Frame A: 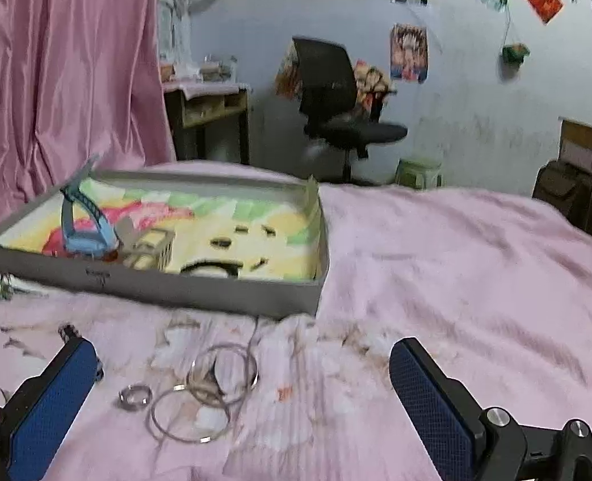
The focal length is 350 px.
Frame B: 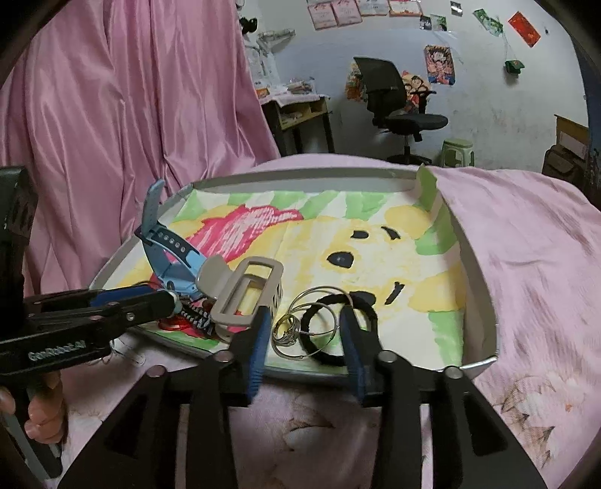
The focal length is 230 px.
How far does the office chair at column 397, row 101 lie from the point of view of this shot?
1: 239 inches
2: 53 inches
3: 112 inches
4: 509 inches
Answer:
2
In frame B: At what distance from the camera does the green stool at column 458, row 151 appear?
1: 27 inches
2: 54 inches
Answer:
2
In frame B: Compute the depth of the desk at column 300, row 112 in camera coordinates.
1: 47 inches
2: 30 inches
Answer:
1
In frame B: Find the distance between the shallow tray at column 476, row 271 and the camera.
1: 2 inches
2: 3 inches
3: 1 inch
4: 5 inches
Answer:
4
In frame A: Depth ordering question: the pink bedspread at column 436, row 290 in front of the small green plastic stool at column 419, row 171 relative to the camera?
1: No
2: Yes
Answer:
2
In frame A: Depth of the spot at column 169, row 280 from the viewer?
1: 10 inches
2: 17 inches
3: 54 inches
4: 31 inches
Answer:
1
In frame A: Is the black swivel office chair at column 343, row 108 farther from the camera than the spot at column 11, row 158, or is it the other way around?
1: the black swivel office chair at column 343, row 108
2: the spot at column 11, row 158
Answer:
1
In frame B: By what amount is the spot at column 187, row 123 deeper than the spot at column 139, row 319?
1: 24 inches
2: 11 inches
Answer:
1
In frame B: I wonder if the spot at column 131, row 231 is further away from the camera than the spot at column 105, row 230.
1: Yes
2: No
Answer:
1
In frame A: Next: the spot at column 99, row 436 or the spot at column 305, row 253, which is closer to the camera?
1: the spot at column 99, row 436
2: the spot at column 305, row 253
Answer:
1
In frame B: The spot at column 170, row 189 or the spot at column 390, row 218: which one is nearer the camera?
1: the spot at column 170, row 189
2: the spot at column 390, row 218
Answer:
2
